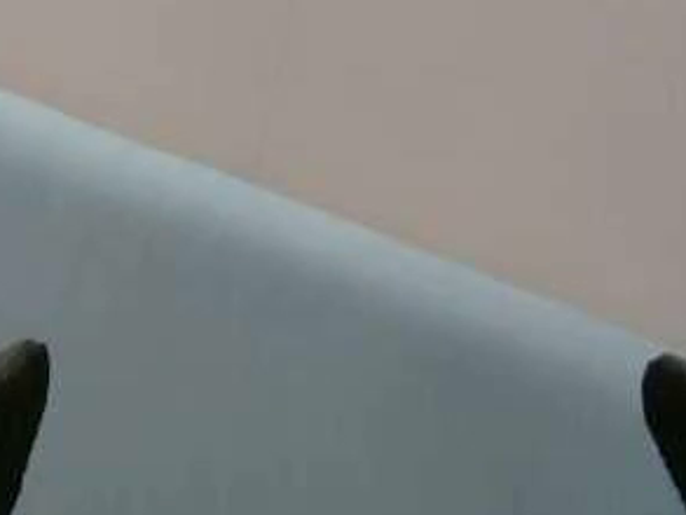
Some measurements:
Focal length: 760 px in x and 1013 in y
For the spot at [659, 237] versus the spot at [380, 296], closer to the camera is the spot at [380, 296].
Relative to the camera, the spot at [523, 90] sits at a depth of 83 centimetres.
The camera depth at the spot at [563, 115] is 84 centimetres.
By my estimate, the spot at [438, 3] is 80 centimetres from the camera.
The camera's distance to the spot at [455, 22] comes out to 81 centimetres.
From the viewpoint of this photo, the spot at [335, 150] is 80 centimetres away.
